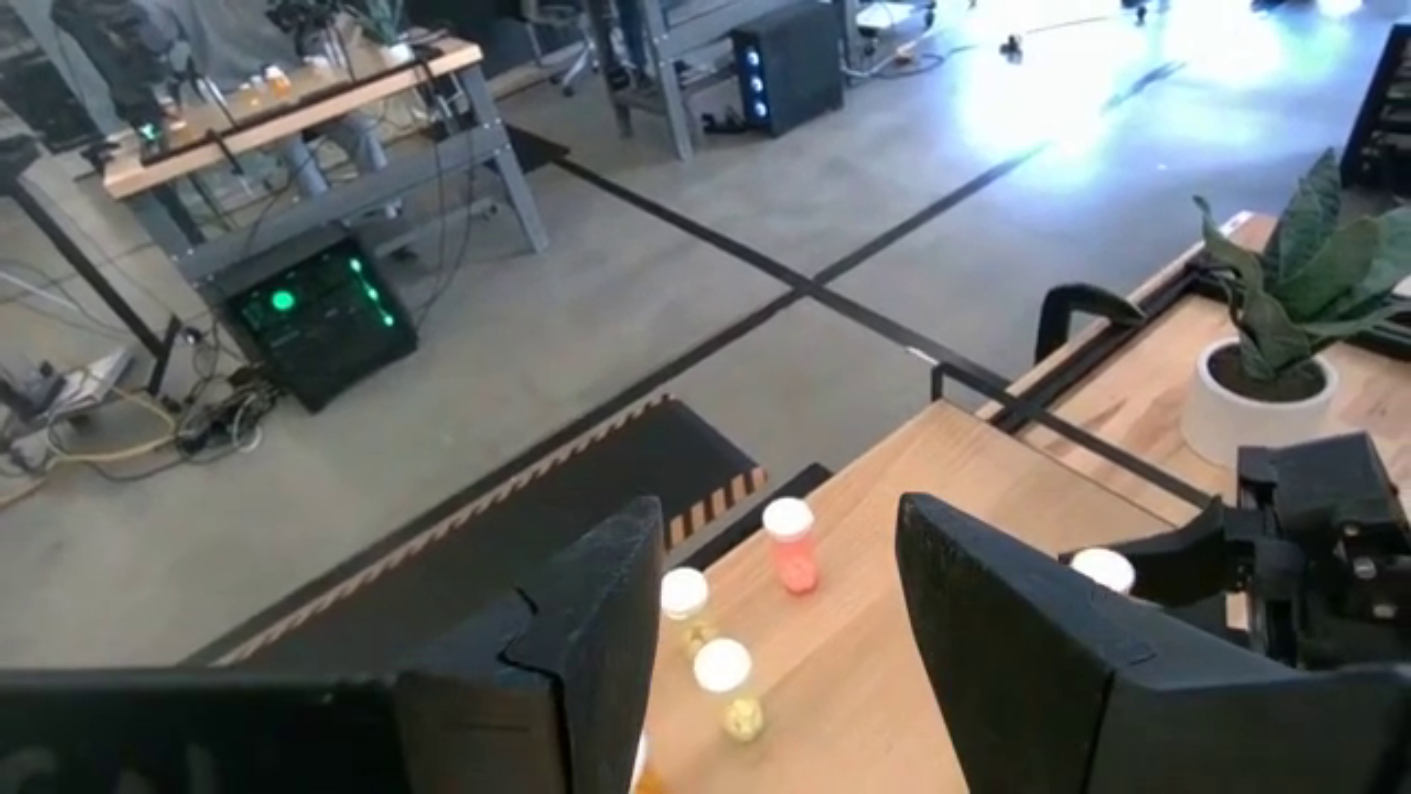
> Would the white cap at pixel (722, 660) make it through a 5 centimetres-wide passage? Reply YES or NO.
YES
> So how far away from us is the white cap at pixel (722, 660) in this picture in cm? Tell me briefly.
Roughly 33.9 centimetres from the viewpoint.
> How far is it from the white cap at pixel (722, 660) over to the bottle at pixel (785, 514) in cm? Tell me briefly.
roughly 9.3 centimetres
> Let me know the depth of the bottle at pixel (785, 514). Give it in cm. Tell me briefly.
40.0 centimetres.
